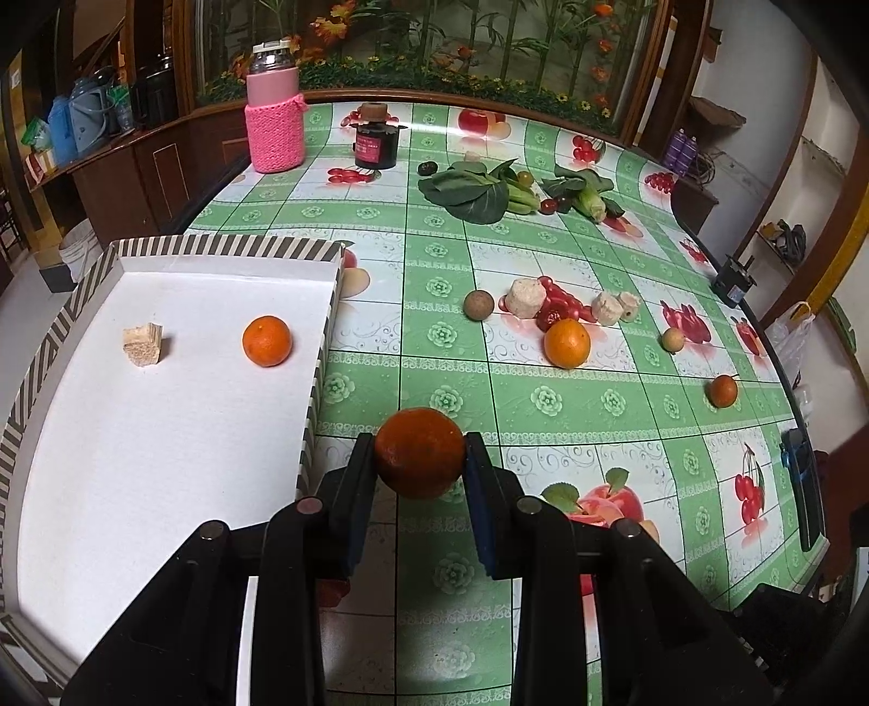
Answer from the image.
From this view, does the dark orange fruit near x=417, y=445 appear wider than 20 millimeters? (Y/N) Y
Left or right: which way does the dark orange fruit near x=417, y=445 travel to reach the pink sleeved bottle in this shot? left
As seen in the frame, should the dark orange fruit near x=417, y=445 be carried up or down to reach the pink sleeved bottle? up
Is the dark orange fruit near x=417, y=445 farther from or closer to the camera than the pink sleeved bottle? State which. closer
